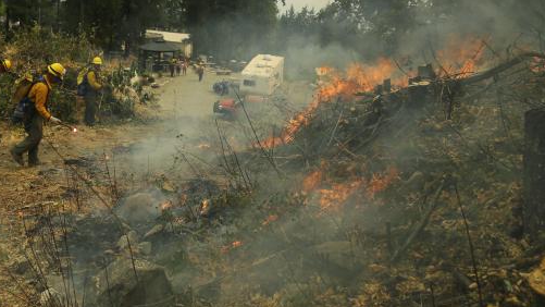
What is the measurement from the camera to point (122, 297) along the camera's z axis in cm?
452

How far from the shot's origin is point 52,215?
6903 mm

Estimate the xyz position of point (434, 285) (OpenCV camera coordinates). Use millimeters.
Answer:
(1559, 1274, 4678)

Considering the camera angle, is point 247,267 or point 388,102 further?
point 388,102

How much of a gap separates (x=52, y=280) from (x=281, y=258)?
2.58 metres

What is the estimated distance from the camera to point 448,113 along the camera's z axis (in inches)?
292

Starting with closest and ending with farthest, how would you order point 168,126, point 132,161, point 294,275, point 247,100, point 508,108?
point 294,275
point 508,108
point 132,161
point 168,126
point 247,100

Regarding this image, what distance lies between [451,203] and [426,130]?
186cm

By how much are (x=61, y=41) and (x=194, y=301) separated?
13.3 m

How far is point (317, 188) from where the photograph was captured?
7097 mm

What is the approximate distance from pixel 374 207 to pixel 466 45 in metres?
10.6

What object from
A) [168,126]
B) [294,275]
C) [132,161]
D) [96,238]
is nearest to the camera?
[294,275]

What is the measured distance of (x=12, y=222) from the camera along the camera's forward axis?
662 cm

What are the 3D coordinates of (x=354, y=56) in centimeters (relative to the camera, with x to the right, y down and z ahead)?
(396, -474, 2337)

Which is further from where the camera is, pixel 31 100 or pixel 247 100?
pixel 247 100

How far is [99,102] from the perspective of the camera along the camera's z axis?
13254mm

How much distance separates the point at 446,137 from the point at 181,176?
4.71 meters

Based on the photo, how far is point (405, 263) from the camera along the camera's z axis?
5125mm

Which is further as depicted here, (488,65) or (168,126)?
(168,126)

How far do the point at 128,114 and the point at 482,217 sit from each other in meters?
11.1

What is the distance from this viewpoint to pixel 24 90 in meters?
8.28

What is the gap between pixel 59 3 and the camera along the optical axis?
45879mm

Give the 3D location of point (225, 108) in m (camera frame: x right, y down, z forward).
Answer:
(-1.58, -1.52, 16.04)
